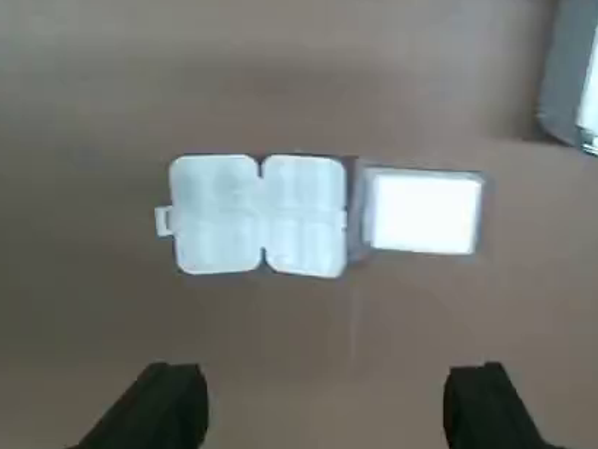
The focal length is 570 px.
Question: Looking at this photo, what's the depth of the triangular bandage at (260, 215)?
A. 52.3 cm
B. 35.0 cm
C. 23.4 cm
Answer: A.

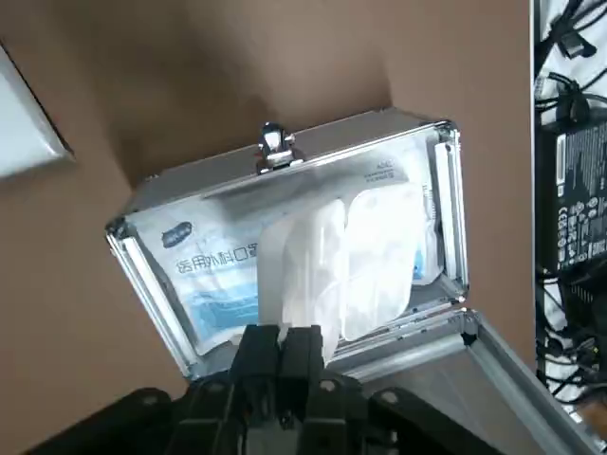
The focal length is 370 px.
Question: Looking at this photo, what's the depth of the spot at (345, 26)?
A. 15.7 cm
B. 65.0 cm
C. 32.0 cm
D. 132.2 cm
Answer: C.

